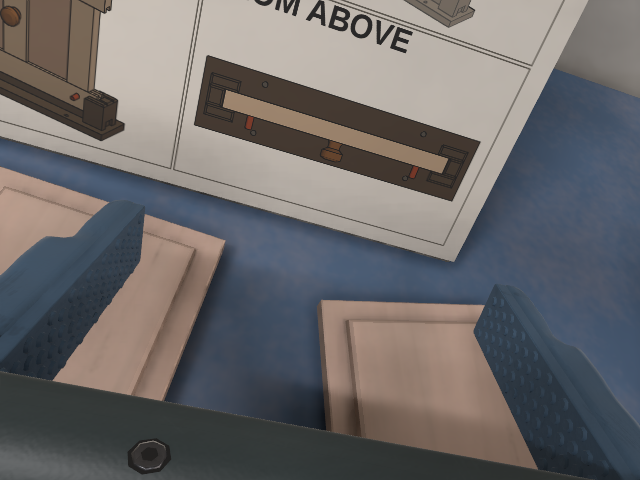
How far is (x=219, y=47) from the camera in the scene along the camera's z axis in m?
0.192

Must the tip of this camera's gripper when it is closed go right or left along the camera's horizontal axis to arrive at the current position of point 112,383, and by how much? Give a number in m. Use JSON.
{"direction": "left", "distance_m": 0.071}

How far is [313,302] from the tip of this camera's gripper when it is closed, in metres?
0.065

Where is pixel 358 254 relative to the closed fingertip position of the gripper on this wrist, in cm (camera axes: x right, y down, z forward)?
(1.9, -0.3, 8.1)

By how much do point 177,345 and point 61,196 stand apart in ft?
0.265

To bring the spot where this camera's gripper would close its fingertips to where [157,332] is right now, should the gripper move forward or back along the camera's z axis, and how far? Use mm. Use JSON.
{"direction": "forward", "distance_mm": 25}

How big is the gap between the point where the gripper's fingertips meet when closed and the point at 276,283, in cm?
6.6

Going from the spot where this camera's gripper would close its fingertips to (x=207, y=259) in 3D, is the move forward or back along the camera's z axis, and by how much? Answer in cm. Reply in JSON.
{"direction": "forward", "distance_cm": 4.9}

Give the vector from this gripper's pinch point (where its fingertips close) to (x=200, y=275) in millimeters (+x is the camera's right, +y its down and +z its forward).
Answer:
(-49, 4, 45)

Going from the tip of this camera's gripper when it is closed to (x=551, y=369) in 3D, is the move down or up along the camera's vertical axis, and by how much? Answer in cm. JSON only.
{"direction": "down", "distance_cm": 2.1}

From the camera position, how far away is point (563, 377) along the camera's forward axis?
0.374 feet

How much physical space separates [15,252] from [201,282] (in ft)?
0.225

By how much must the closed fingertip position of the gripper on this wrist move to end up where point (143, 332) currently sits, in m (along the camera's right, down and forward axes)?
(-0.065, 0.024, 0.023)

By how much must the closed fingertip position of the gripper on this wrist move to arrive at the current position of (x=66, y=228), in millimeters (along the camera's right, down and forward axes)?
(-99, -15, 36)

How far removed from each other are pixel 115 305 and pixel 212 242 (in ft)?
0.154

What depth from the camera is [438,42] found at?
191mm

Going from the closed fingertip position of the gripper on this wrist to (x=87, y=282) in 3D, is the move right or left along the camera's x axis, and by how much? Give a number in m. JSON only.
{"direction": "left", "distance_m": 0.053}

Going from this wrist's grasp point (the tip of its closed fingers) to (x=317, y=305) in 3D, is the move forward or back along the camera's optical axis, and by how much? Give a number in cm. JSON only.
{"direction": "forward", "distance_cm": 5.9}

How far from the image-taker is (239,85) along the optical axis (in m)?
0.199

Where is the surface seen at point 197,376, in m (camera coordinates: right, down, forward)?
(-0.048, 0.053, 0.186)
